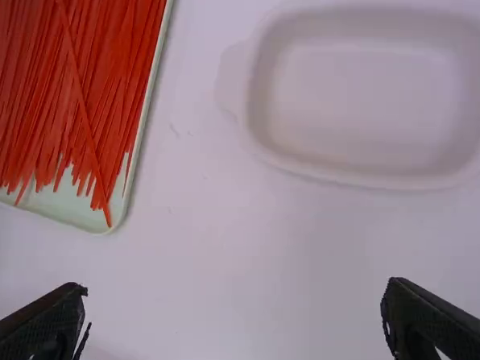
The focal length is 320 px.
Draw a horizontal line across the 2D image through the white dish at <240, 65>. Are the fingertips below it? yes
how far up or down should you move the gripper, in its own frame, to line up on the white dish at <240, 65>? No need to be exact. up: 4 cm
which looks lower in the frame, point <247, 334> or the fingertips point <247, 334>
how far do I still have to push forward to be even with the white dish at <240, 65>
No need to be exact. ~22 cm
